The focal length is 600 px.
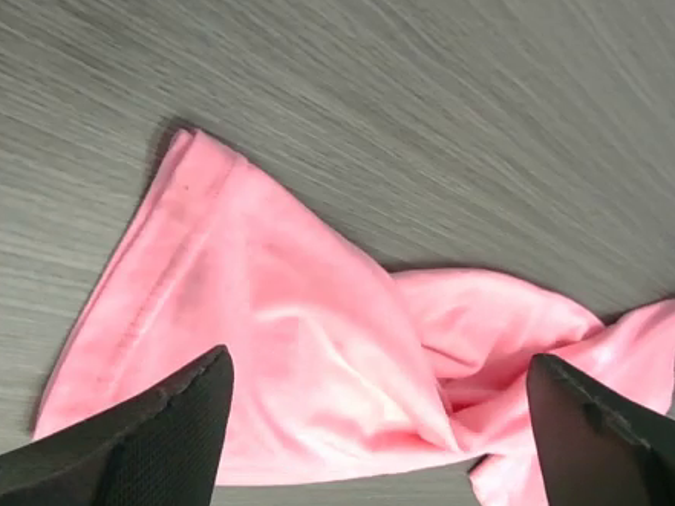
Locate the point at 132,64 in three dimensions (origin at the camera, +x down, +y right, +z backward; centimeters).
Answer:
(-6.4, -6.9, -21.4)

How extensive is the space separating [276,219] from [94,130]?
73 mm

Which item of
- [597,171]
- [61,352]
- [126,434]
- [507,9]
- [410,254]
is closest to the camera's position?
[126,434]

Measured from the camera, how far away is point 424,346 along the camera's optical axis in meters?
0.35

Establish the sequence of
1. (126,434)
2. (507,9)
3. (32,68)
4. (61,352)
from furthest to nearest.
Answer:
(507,9) > (61,352) > (32,68) > (126,434)

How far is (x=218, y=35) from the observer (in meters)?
0.22

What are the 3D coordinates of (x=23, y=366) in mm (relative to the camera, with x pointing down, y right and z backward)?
(43, -117, -235)

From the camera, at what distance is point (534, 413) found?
0.13 m

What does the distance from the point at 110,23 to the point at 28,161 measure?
53 mm

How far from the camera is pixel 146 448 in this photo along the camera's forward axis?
0.309 feet

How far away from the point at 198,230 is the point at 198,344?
48 mm

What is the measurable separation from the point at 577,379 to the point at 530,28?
9.47 inches

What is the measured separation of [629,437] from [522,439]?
38.1cm

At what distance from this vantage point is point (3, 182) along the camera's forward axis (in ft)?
0.68

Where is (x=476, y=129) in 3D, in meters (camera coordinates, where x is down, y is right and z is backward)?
(-0.064, 0.073, -0.310)

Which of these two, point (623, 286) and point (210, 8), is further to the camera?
point (623, 286)

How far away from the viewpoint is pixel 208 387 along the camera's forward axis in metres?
0.13

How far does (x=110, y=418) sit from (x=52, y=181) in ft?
0.46

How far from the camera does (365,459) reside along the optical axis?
1.057 ft

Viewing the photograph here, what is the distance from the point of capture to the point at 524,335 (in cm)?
40.1

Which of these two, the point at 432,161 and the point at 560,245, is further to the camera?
the point at 560,245

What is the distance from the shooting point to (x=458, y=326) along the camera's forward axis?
36.4 cm

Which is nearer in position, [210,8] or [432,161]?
[210,8]
